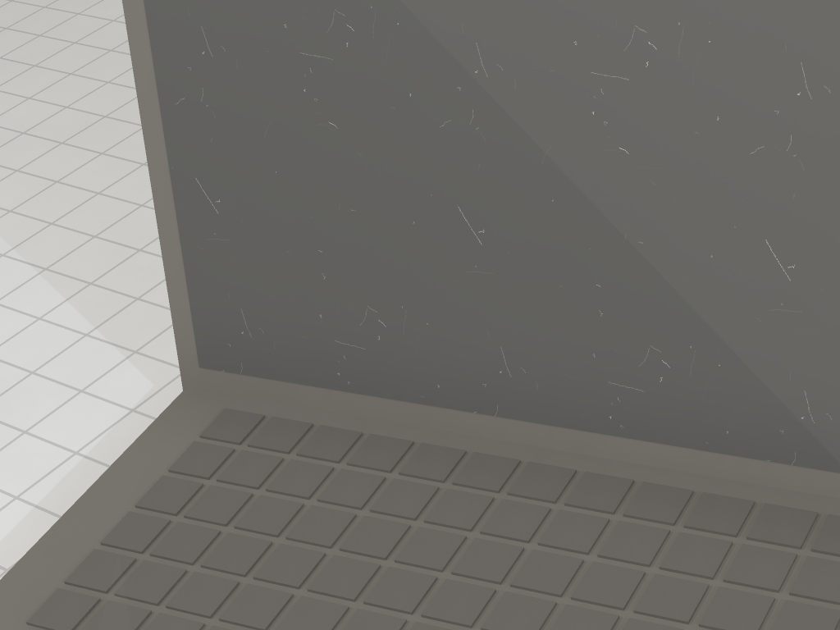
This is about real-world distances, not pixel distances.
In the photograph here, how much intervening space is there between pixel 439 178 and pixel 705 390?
0.10m

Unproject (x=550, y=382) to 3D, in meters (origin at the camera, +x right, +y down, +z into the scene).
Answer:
(0.040, 0.021, 0.585)

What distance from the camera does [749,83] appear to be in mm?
514

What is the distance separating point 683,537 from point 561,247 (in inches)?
3.61

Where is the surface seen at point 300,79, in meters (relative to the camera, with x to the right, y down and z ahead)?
(-0.037, -0.072, 0.585)

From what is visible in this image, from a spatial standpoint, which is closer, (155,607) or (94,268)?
(155,607)

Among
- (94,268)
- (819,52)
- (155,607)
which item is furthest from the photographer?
(94,268)

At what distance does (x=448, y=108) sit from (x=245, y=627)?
0.16 m

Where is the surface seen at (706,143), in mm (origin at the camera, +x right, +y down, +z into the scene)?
(79, -47, 527)

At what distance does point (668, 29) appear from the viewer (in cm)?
51.9

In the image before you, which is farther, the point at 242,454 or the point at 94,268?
the point at 94,268

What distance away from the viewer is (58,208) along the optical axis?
2.691 ft

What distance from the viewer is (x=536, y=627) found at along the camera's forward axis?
52.6 cm

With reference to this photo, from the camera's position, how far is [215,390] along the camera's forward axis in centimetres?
65.6

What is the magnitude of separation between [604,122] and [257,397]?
172 mm

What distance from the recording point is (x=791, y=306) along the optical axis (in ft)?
1.75

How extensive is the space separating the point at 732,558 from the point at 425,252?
13.3 cm

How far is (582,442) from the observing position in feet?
1.93

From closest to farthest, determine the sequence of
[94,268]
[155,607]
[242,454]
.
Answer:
[155,607]
[242,454]
[94,268]

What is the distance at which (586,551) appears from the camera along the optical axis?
0.55 meters

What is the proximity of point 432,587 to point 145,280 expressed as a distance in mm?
252

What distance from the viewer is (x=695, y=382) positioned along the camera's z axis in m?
0.56

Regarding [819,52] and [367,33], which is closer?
[819,52]
